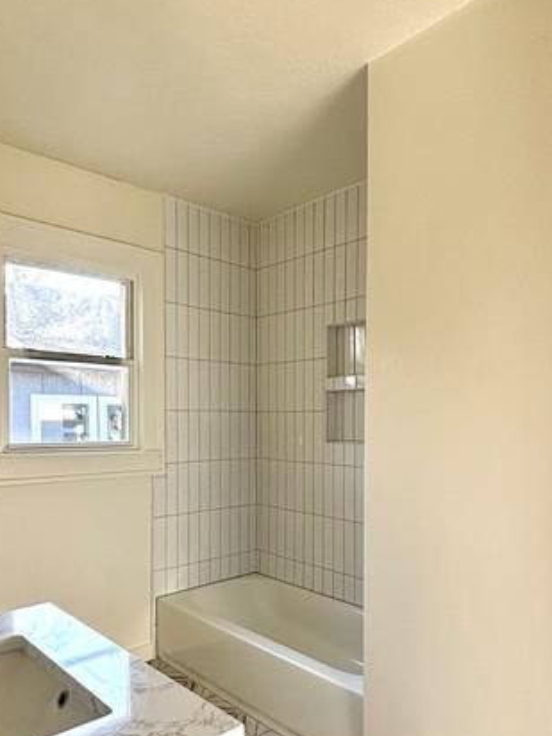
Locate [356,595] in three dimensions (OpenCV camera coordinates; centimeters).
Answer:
(43, 122, 284)

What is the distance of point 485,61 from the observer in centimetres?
169

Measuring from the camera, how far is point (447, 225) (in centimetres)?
172

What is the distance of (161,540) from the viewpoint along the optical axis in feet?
9.82

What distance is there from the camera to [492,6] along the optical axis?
5.54 ft

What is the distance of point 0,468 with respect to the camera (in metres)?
2.44

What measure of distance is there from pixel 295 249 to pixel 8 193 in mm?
1504

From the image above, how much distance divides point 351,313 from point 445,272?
1.31m

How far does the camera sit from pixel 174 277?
10.5 ft

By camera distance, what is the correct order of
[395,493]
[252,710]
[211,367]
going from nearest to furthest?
[395,493], [252,710], [211,367]

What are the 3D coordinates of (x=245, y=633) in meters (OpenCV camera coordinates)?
(-0.14, 1.23, 2.44)

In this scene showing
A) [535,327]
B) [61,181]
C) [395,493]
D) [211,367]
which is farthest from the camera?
[211,367]

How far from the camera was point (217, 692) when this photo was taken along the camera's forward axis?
2534 millimetres

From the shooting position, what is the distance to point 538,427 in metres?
1.46

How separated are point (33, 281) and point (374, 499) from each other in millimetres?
1891

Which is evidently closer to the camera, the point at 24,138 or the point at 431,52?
the point at 431,52

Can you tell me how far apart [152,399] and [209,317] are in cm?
63

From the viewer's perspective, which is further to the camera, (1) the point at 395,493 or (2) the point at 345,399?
(2) the point at 345,399

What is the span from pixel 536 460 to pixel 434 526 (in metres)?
0.37

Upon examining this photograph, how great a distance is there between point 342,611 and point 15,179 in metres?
2.62

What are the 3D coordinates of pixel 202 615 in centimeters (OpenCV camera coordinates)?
(-37, 127, 270)

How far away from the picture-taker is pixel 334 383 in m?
3.05

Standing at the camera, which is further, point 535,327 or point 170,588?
point 170,588
